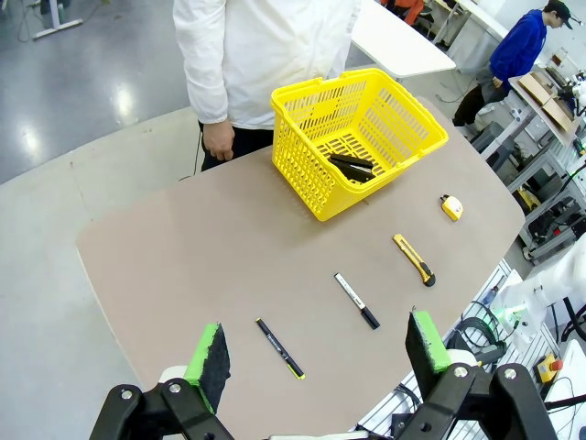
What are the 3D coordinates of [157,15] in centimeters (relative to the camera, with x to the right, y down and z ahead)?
(-121.8, -188.4, 240.2)

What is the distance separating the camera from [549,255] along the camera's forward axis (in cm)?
201.0

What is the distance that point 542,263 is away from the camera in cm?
201.2

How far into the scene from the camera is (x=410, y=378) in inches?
29.63

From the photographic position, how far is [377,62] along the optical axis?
117.9cm

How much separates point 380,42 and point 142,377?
4.757 ft

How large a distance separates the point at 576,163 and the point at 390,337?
2225mm

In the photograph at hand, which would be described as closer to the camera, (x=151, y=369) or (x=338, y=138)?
(x=151, y=369)

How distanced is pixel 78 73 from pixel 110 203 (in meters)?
1.206

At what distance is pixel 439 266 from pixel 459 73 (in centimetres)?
368.0

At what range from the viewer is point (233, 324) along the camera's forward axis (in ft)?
1.857

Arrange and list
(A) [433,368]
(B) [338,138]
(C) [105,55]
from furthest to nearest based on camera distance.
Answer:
(C) [105,55] > (B) [338,138] > (A) [433,368]

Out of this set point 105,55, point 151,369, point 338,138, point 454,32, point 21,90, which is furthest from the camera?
point 454,32

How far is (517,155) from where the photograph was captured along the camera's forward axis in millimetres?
2690

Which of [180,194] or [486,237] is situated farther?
[486,237]

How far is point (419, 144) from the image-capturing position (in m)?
0.745

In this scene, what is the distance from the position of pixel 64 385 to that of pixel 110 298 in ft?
3.264

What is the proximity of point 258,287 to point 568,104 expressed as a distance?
8.174ft

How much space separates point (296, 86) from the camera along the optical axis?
0.618 m

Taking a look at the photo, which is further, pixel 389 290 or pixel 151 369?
pixel 389 290

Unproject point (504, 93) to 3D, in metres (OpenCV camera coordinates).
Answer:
(1.568, -0.965, 1.955)

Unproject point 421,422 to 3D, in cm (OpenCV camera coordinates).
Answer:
(3.5, 5.3, 7.3)

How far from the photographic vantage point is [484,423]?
0.287ft
